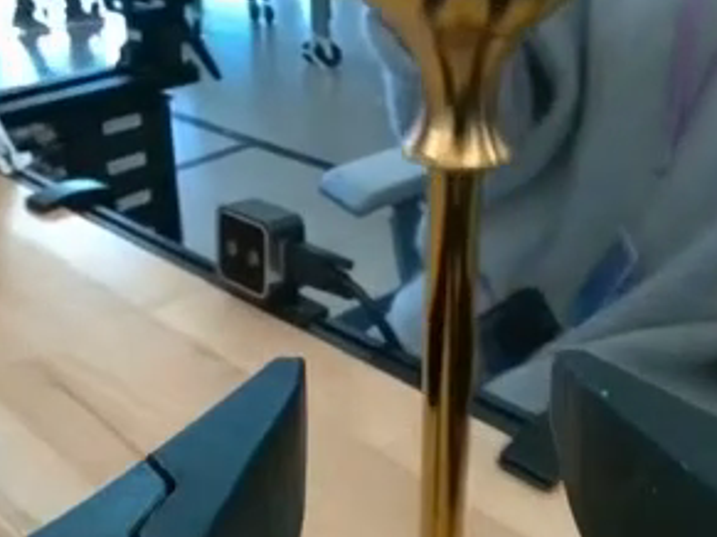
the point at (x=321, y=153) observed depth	108.6 inches
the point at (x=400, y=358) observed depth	15.8 inches
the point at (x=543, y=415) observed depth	14.2 inches
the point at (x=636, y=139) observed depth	29.3 inches
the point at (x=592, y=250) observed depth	32.3 inches
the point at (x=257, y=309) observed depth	17.6 inches
